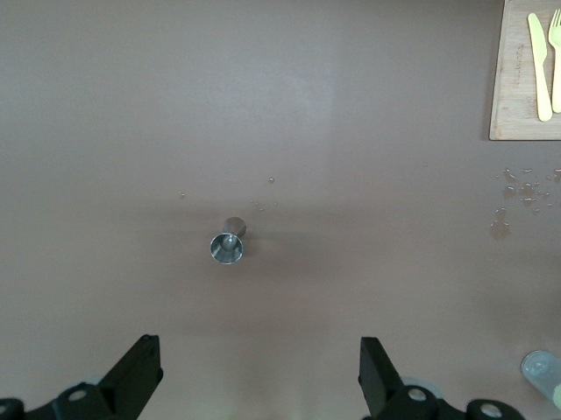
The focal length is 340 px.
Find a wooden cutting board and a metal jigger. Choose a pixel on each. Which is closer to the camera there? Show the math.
Wooden cutting board: pixel (514, 122), depth ≈ 56.9 cm
Metal jigger: pixel (226, 247), depth ≈ 51.6 cm
Depths: 51.6 < 56.9
Answer: metal jigger
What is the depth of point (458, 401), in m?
0.717
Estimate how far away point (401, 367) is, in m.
0.691
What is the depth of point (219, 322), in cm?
64.9
